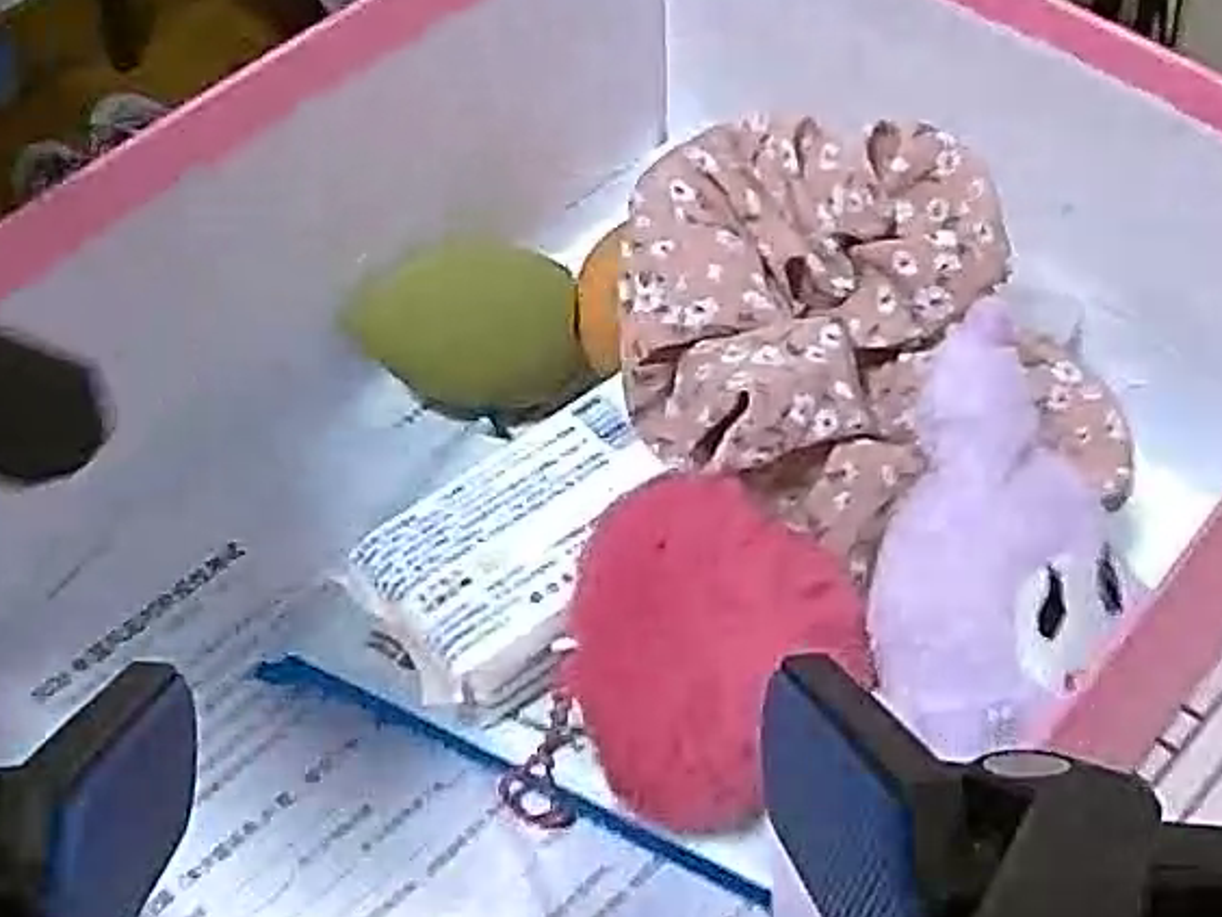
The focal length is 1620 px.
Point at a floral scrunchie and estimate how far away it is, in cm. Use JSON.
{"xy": [802, 261], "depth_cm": 31.1}
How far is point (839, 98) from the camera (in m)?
0.371
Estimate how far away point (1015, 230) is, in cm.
34.9
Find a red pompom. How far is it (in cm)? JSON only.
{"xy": [705, 644], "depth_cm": 27.5}
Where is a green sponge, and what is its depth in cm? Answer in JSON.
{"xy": [466, 319], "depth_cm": 36.8}
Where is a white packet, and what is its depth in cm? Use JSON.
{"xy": [497, 558], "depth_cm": 31.0}
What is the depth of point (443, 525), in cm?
31.8
